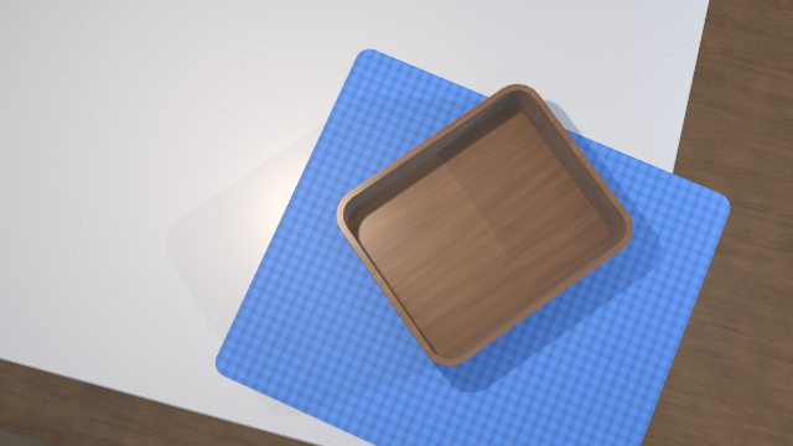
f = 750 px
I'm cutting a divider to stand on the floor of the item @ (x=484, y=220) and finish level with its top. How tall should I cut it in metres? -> 0.06
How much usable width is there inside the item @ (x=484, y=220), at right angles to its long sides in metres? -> 0.19
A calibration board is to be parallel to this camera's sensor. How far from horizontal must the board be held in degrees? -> 9
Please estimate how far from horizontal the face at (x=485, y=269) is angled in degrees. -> 0
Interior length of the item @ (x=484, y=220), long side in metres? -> 0.23
